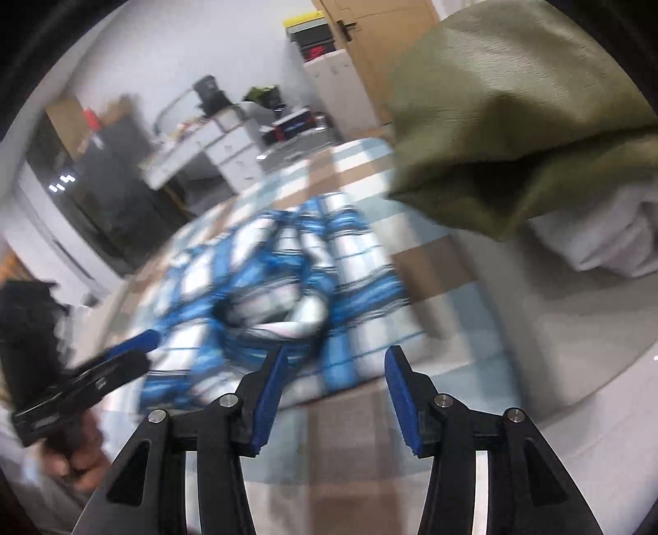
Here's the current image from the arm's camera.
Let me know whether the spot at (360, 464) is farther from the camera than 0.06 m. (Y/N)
Y.
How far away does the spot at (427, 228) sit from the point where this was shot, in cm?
22.6 cm.
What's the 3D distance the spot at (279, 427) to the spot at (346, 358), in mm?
73 mm.
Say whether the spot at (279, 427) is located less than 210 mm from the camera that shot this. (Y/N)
Y.
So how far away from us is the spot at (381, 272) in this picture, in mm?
210 mm.
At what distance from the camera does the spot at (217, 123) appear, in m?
1.280 m.
